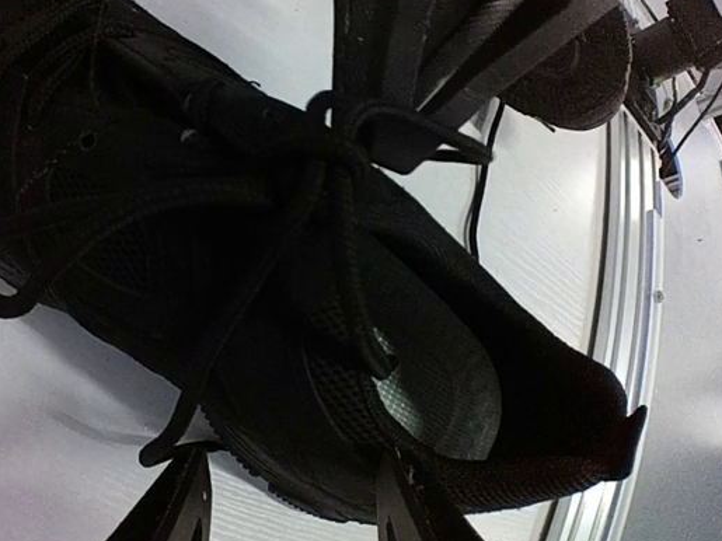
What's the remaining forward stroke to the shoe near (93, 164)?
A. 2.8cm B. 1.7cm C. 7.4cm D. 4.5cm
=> A. 2.8cm
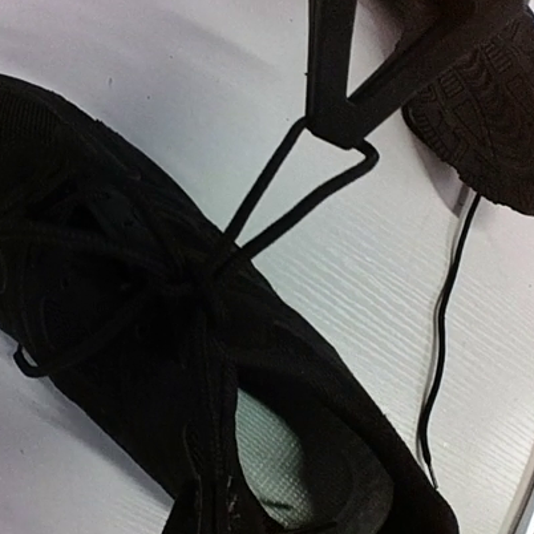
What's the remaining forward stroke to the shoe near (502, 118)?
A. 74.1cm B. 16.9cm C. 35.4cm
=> B. 16.9cm
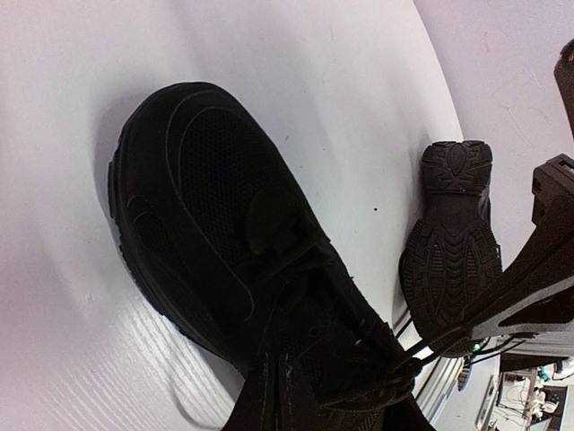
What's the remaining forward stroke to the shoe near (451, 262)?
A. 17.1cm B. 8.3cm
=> A. 17.1cm
